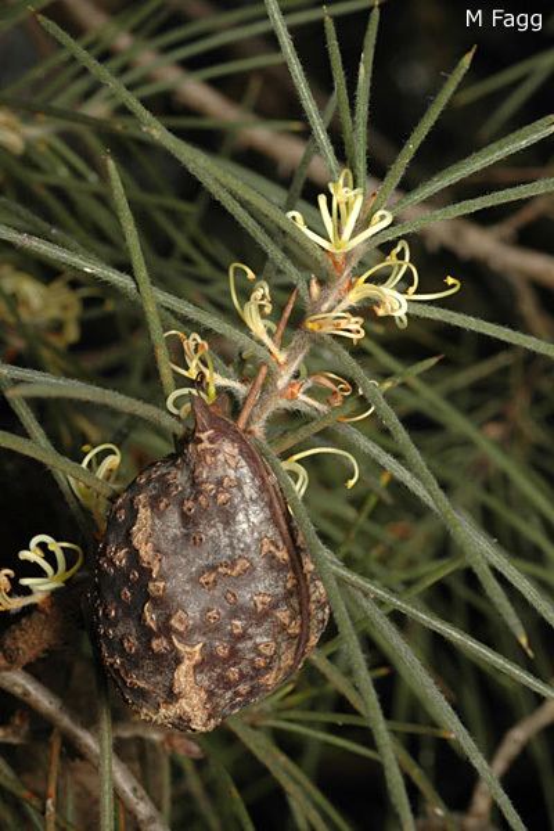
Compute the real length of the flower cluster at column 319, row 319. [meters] approximately 0.026 meters
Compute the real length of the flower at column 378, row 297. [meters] approximately 0.014 meters
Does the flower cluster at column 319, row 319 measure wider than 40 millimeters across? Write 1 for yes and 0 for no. 0
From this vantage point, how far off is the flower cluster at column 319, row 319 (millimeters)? approximately 168 millimeters
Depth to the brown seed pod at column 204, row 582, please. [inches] approximately 6.4 inches
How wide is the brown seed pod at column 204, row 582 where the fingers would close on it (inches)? approximately 0.8 inches
